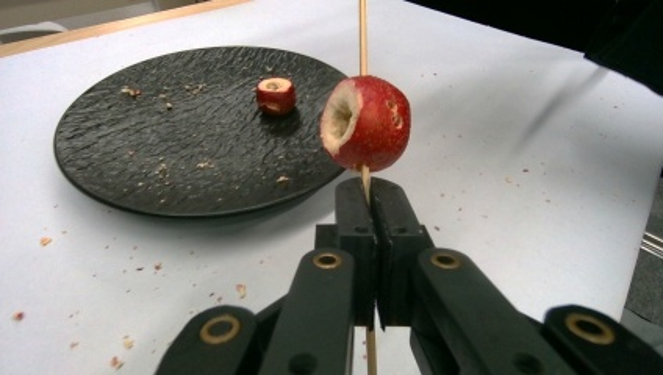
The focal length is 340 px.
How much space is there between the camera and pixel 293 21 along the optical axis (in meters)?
0.431

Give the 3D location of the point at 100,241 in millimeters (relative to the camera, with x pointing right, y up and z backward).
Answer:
(-125, -29, -183)

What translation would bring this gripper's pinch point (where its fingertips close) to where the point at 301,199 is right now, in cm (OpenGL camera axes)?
(-2.9, 0.0, -9.9)

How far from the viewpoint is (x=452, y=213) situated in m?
0.212

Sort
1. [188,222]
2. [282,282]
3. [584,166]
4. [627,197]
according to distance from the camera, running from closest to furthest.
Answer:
[282,282] → [188,222] → [627,197] → [584,166]

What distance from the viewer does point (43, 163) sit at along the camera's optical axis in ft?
0.730

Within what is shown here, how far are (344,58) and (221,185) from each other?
0.227 meters

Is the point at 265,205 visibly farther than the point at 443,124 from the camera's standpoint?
No

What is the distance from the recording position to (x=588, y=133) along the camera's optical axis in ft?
0.935

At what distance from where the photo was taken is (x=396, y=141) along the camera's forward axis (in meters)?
0.094

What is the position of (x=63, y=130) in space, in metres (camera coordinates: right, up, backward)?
(-0.169, 0.036, -0.212)

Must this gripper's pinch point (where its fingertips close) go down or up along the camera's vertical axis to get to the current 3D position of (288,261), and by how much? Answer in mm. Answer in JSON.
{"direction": "down", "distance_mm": 32}

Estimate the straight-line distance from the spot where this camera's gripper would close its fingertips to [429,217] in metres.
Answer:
0.108

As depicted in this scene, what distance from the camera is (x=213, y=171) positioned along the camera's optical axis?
8.34 inches

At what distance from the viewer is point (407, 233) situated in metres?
0.077

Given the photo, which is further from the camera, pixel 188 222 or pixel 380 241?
pixel 188 222

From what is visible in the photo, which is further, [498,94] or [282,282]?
[498,94]

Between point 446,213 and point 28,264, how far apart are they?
9.03 inches

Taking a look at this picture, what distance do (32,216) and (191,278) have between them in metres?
0.106

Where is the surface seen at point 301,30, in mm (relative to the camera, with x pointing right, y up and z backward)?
(-38, 191, -411)

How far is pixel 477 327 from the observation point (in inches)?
2.06

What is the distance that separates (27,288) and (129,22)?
36.2 cm

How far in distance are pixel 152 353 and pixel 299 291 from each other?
120mm

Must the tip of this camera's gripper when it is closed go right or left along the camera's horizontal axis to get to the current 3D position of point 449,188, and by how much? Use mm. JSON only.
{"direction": "right", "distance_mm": 70}

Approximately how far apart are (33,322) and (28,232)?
0.059m

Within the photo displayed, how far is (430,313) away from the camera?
65 mm

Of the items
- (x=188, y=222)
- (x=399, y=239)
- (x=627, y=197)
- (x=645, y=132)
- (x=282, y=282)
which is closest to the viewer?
(x=399, y=239)
